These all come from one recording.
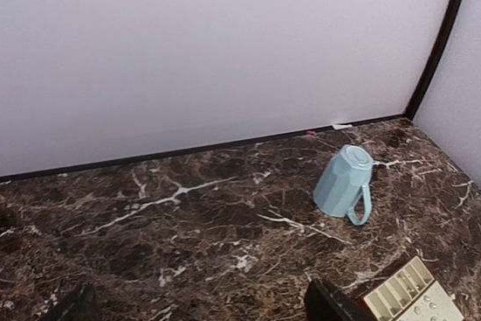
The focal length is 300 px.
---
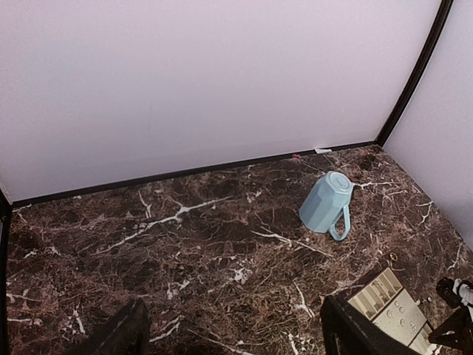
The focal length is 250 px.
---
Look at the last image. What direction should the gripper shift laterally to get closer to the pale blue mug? right
